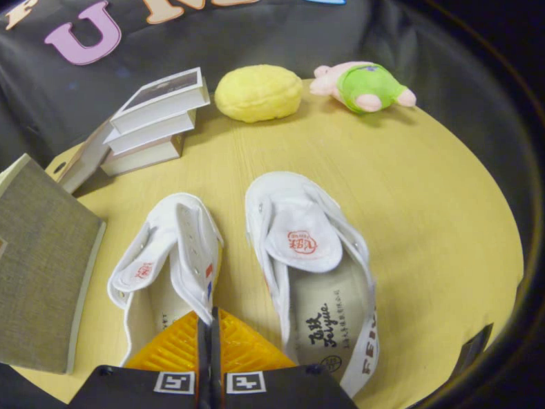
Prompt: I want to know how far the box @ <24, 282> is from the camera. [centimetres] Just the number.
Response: 11.1

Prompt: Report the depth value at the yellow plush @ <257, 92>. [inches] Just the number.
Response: 13.1

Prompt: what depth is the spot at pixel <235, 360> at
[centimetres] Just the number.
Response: 8.0

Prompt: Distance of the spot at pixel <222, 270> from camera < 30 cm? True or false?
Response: true

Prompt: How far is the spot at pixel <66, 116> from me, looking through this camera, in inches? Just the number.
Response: 23.2

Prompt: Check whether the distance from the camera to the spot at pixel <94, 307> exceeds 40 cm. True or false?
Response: false

